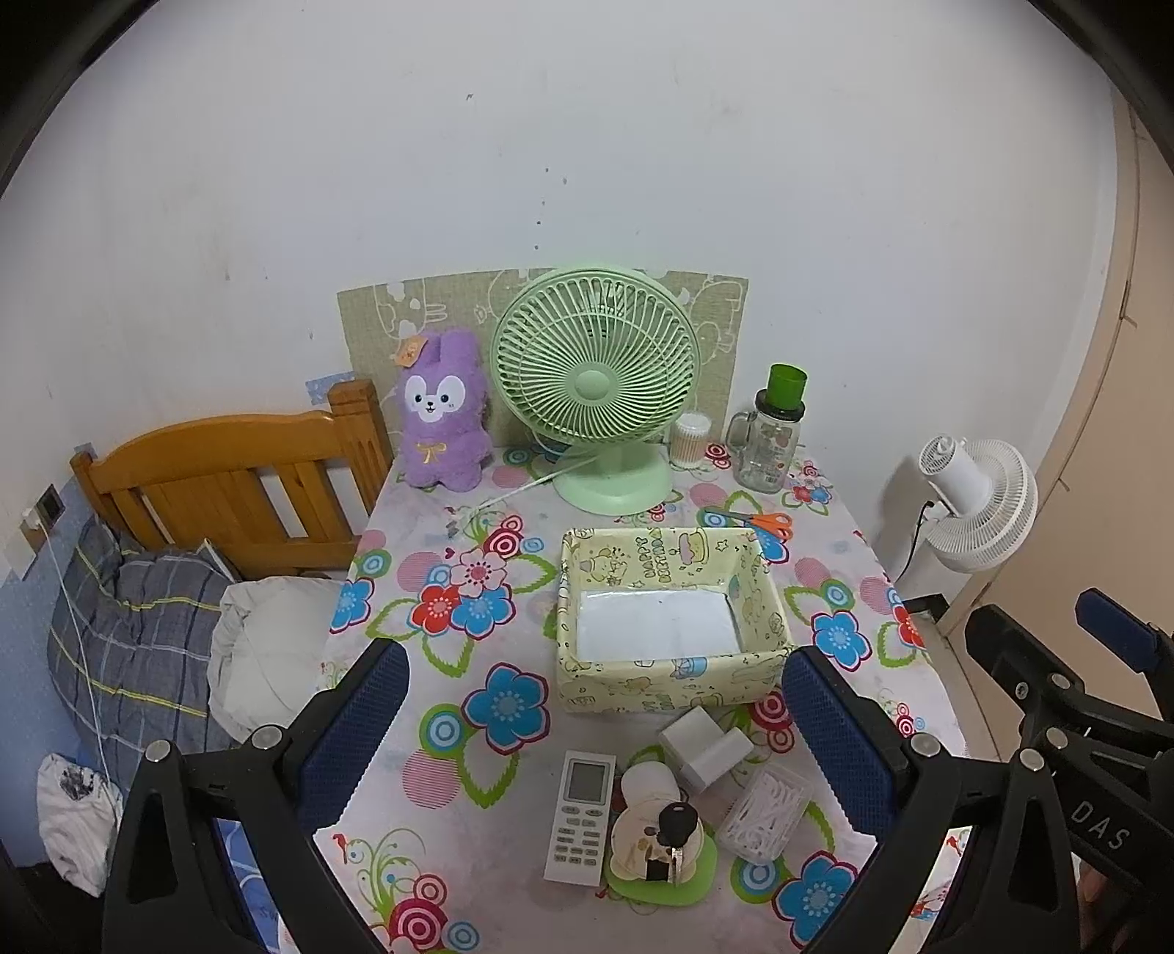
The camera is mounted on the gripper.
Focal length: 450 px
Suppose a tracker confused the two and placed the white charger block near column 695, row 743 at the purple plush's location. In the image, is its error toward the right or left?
Left
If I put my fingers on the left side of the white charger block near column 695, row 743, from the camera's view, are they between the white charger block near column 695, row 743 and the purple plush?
Yes
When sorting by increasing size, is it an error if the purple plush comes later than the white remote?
No
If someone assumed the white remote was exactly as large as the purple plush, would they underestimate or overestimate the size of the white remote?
Overestimate
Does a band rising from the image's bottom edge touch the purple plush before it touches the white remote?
No
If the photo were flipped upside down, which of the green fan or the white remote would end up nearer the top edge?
The white remote
